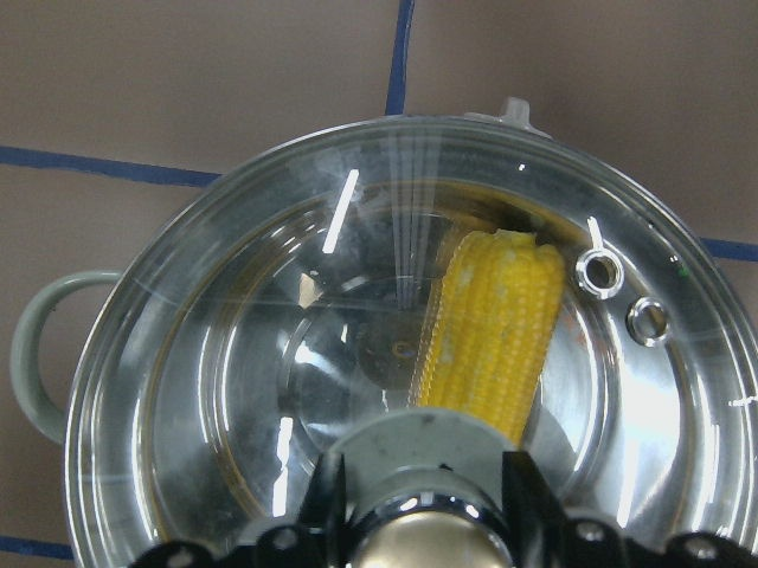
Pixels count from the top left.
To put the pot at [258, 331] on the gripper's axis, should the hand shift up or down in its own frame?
up
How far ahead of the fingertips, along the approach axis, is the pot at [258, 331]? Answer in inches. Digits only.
3.9
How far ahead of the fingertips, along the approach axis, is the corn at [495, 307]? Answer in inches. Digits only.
2.7
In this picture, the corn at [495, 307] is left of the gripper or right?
right
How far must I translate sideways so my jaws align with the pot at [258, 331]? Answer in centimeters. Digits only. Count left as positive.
7.0
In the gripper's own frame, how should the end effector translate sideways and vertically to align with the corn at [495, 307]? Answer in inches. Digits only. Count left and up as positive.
-1.3, 1.7
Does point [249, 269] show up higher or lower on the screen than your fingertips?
higher
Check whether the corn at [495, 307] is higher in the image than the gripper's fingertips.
yes
